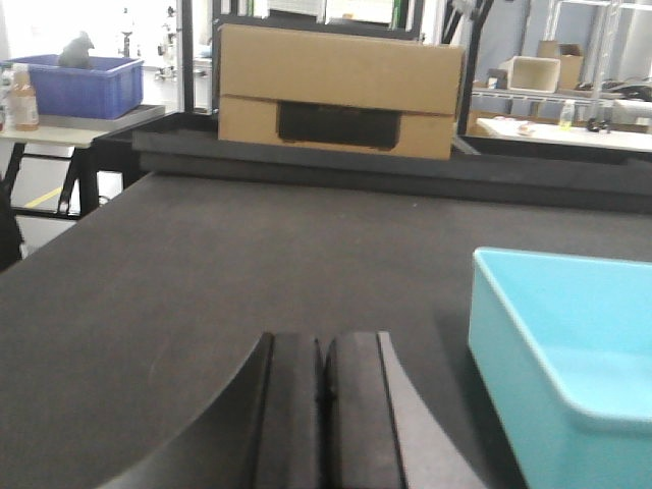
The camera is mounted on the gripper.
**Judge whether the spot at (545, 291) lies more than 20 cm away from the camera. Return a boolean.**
true

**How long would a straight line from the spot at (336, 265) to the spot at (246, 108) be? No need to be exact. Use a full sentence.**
Taking depth into account, the spot at (336, 265) and the spot at (246, 108) are 44 cm apart.

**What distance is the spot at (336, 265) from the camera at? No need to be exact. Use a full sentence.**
From the viewpoint of this photo, the spot at (336, 265) is 66 cm away.

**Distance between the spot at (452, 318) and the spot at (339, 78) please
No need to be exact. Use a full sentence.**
The real-world distance between the spot at (452, 318) and the spot at (339, 78) is approximately 56 cm.

